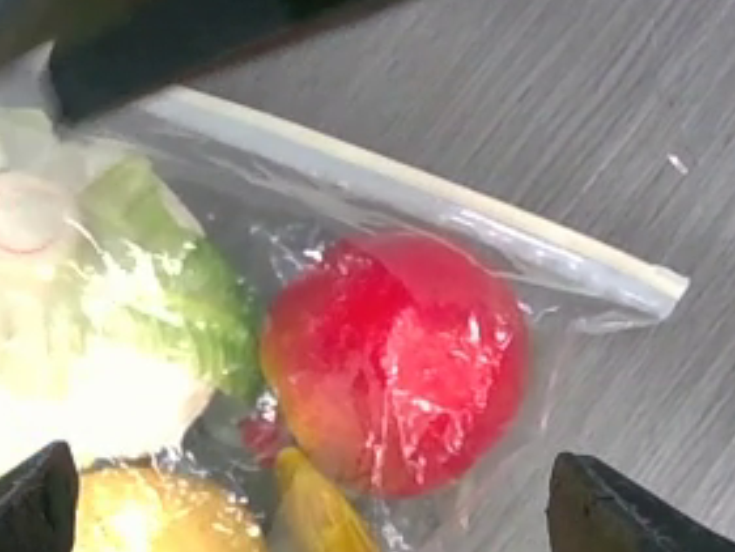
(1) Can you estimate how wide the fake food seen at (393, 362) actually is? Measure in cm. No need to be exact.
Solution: 7
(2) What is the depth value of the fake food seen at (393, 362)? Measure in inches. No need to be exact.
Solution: 10
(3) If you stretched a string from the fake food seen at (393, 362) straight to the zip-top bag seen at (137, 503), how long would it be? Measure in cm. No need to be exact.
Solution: 7
